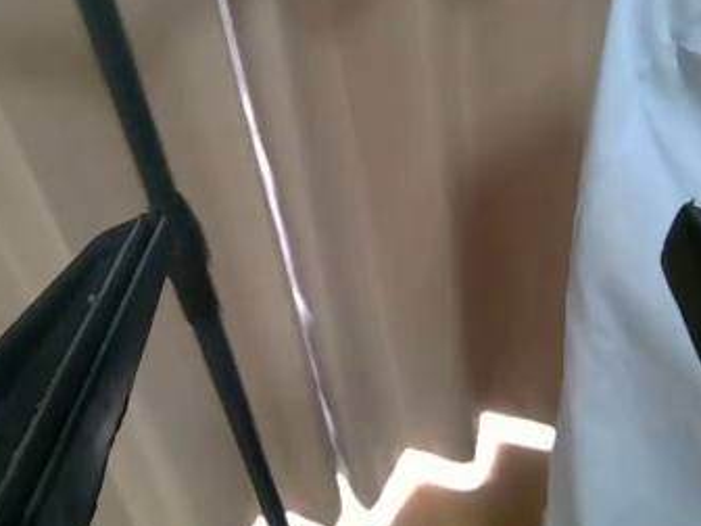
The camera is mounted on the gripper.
Q1. Give the depth of the spot at column 397, row 412 relative to the camera. Measure in cm. Just the number.
A1. 89.1

Q2. Give me the range from the camera to the spot at column 282, row 418. Measure in cm. Just the number.
A2. 81.8

Q3. The spot at column 341, row 111 closer than 100 cm to the lens? Yes or no?
A3. yes

Q4. Estimate the distance from the camera to the spot at column 530, row 520. Measure in cm. Just the number.
A4. 100.6

Q5. Verify: the spot at column 432, row 376 has smaller depth from the camera than the spot at column 224, row 145. Yes or no?
A5. no

Q6. How far into the scene is the spot at column 284, row 341, counting from the camera? Measure in cm. Just the number.
A6. 74.2

